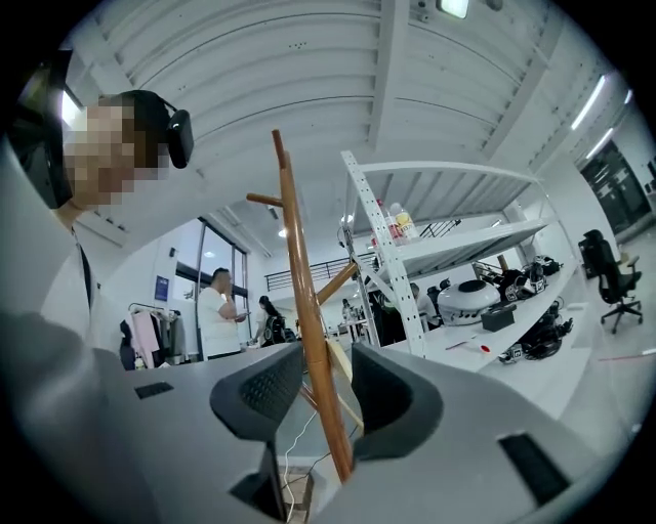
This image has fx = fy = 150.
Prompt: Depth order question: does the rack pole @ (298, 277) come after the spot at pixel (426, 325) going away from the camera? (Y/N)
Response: N

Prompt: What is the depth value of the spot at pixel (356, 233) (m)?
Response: 1.134 m, roughly.

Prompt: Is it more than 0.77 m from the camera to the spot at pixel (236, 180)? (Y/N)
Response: Y

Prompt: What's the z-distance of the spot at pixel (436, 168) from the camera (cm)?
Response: It's roughly 60.3 cm from the lens.

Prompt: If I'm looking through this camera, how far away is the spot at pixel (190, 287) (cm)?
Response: Looks like 303.3 cm.

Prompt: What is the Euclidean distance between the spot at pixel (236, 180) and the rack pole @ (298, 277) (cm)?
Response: I'd say 179.0 cm.

